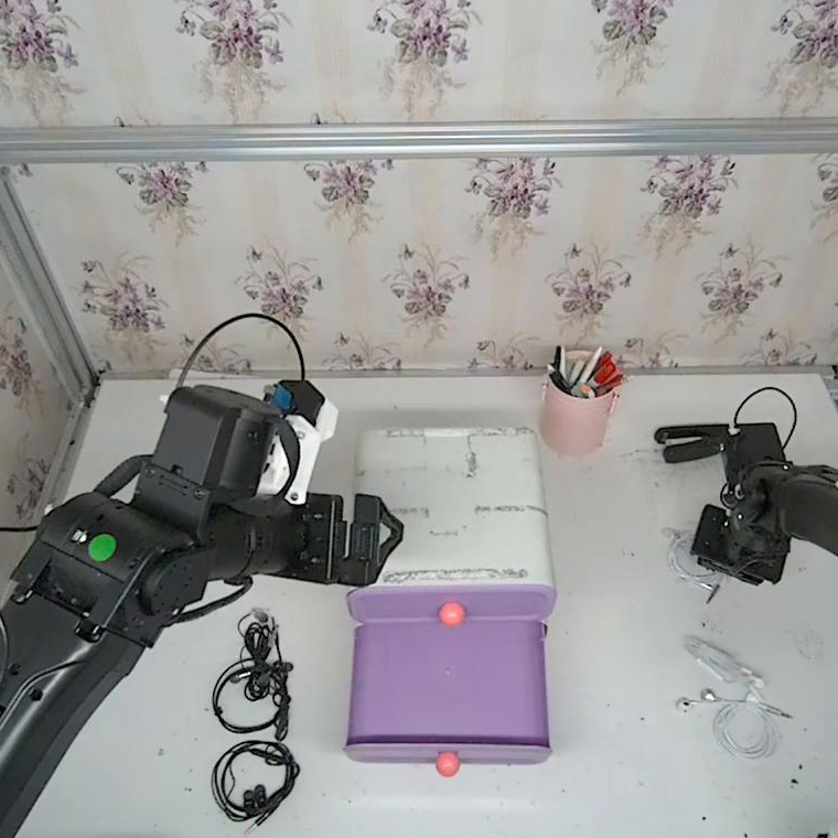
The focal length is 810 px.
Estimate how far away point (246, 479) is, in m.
0.506
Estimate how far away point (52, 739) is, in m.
0.420
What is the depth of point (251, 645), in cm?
93.9
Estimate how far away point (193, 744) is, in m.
0.871
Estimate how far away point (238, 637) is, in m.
0.944
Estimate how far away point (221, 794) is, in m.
0.835
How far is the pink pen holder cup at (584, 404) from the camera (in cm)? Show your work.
True size: about 14.5 cm
Endpoints: (584, 352), (584, 457)
Size in pixels = 457 - 352 = 105 px
Distance = focal length * true size / size in pixels = 810 * 14.5 / 105 = 111.9 cm
